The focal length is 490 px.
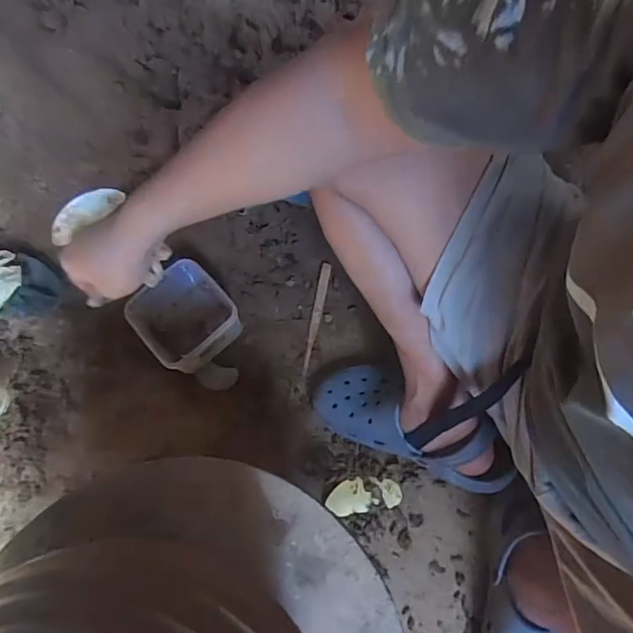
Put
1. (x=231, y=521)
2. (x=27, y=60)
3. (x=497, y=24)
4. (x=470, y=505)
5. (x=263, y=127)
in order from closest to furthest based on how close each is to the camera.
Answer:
(x=497, y=24) → (x=263, y=127) → (x=231, y=521) → (x=470, y=505) → (x=27, y=60)

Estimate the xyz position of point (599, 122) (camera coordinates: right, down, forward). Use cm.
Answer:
(12.9, -8.9, 22.5)

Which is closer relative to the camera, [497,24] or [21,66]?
[497,24]

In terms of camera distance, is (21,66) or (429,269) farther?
(21,66)

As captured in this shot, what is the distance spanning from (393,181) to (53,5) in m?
0.899

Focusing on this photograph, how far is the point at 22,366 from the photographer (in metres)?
0.784

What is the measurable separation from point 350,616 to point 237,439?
14.13 inches

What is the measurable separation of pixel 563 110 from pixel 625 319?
0.107 m

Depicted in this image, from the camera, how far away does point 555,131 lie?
241 mm

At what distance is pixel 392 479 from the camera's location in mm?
714

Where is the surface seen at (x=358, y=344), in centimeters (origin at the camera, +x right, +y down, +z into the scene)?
(6.6, 4.4, 78.9)

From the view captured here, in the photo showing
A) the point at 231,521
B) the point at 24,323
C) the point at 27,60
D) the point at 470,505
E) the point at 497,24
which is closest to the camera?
the point at 497,24

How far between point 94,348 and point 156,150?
0.358 m

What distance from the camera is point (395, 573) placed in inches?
26.77

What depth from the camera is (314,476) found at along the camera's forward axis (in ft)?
2.359

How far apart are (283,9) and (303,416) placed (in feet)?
2.153

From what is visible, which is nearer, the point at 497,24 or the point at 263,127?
the point at 497,24

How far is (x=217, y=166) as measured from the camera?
0.404m

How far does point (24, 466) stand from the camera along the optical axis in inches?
28.33

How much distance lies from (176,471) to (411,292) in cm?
29.1

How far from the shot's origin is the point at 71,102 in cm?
95.0

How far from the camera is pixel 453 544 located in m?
0.690

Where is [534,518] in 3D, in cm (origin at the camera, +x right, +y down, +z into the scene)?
(27.3, 25.3, 62.0)
